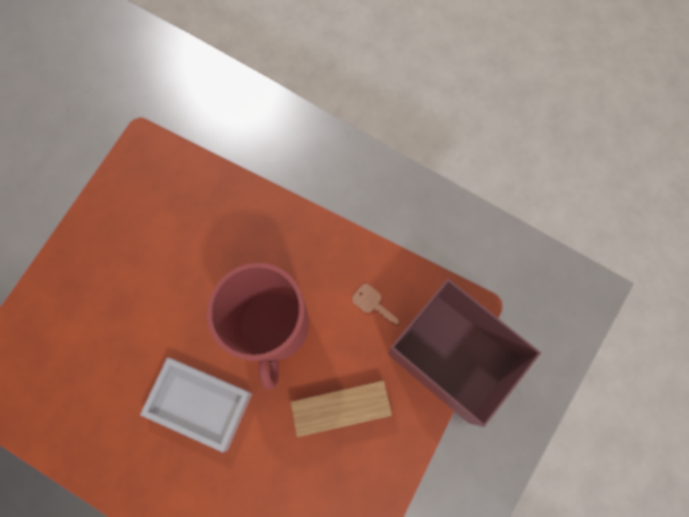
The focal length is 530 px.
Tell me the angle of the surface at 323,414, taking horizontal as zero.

0°.

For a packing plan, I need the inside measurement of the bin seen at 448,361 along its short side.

9 centimeters.

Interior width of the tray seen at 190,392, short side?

5 centimeters.

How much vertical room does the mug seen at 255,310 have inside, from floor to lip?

10 centimeters.

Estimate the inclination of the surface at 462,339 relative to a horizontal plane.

0°.

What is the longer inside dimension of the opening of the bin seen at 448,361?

11 centimeters.

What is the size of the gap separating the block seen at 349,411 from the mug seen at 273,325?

3 centimeters.

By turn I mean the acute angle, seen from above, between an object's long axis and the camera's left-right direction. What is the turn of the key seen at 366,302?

40°.

